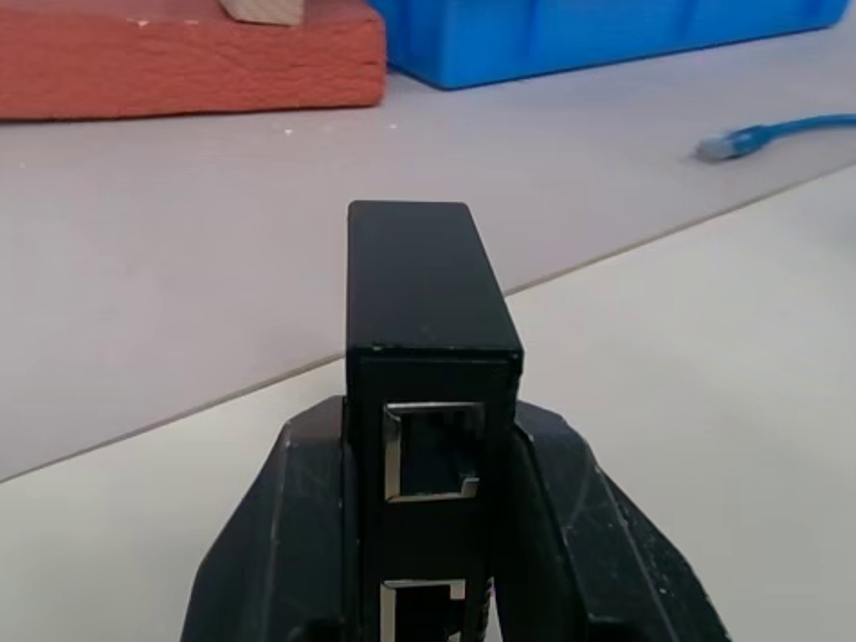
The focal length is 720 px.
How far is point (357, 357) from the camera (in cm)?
7.5
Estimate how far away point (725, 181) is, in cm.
29.6
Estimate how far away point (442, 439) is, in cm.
7.9
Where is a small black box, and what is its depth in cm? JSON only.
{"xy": [431, 399], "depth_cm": 7.7}
